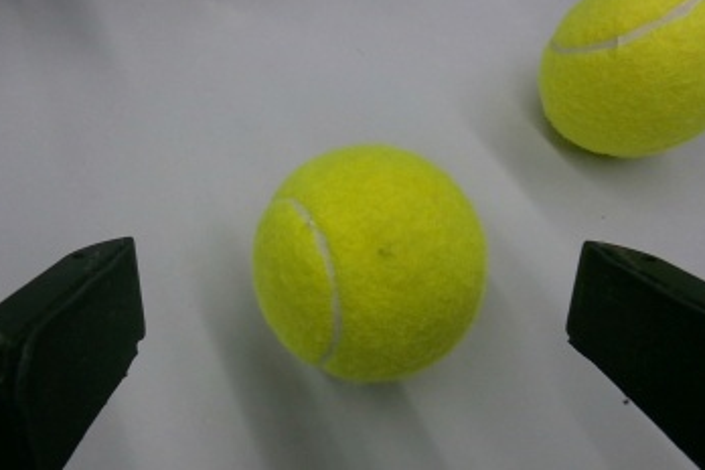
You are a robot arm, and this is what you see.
### will need to grip the tennis ball at (369, 246), how wide is it
Reply in plain English.
The tennis ball at (369, 246) measures 5.8 cm across.

